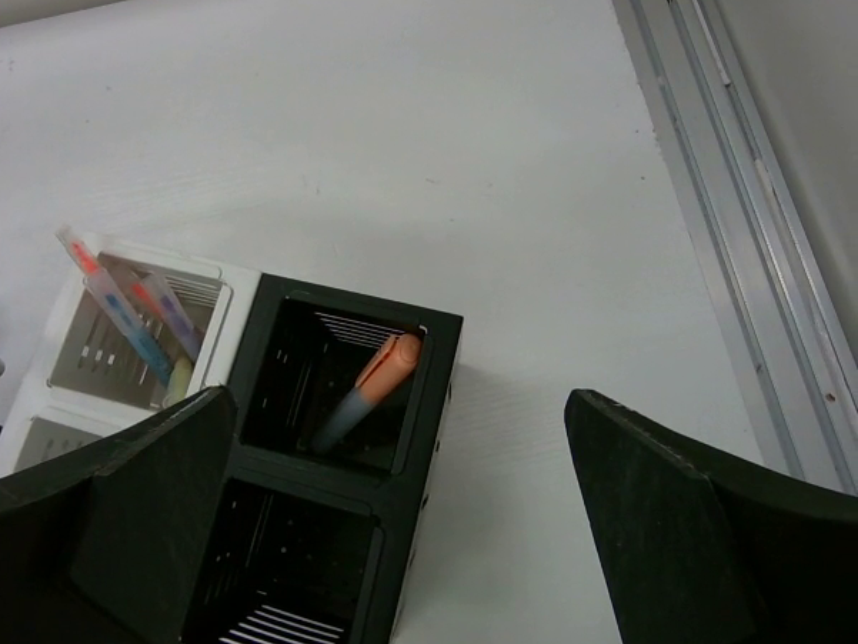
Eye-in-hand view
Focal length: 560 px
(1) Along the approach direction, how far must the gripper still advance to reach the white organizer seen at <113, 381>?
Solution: about 110mm
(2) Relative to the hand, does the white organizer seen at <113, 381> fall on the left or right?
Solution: left
